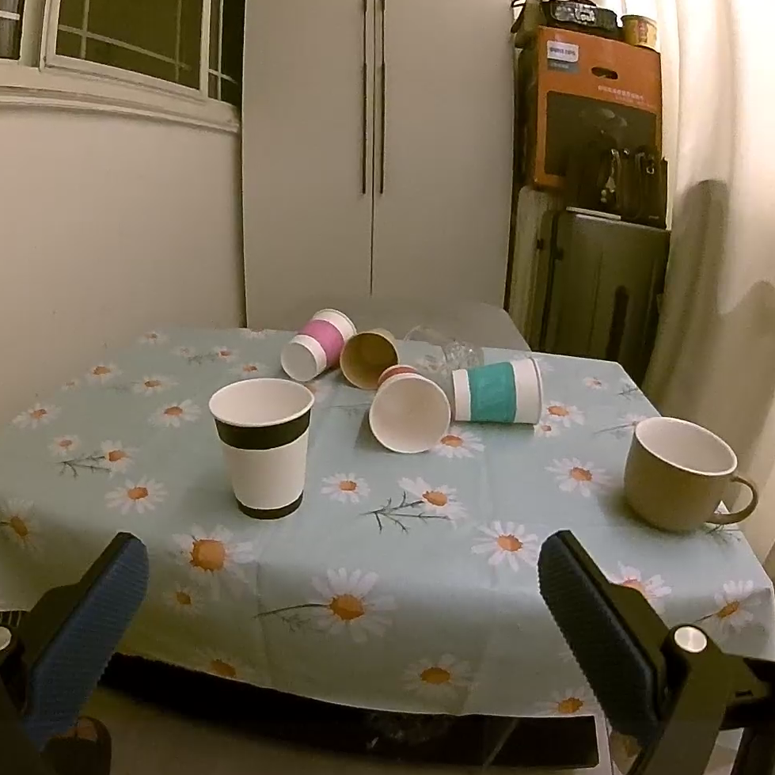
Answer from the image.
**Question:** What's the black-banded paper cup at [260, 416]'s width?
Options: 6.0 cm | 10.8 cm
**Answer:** 6.0 cm

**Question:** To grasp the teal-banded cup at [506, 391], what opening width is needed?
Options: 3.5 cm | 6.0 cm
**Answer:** 6.0 cm

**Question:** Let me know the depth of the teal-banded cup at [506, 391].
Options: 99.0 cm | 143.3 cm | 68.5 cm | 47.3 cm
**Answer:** 47.3 cm

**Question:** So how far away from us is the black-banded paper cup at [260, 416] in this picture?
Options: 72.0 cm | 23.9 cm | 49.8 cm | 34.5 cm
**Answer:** 34.5 cm

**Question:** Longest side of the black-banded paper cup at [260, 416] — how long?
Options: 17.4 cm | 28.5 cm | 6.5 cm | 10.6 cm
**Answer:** 10.6 cm

